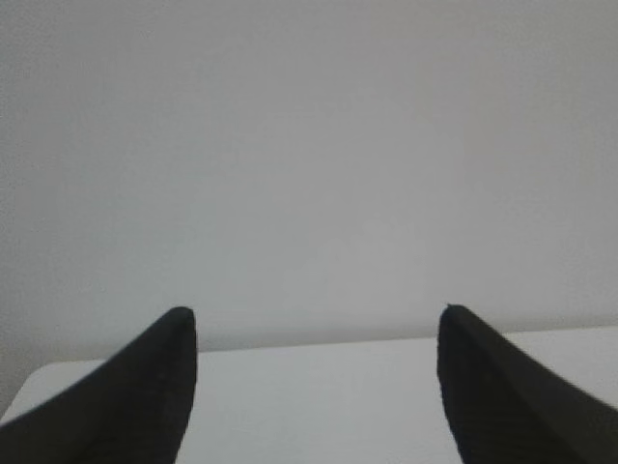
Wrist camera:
Depth-wise, of the point at [485, 365] and the point at [14, 171], the nearer is the point at [485, 365].
As far as I can tell, the point at [401, 237] is 62.0 centimeters from the camera.
Looking through the camera, the point at [92, 156] is about 56.1 centimeters away.
The camera depth at the point at [359, 89] is 53.5 centimeters.
The estimated depth of the point at [273, 246] from the camera is 62.3 centimeters.
The distance of the point at [273, 246] from the point at [359, 89] is about 22.8 centimeters.
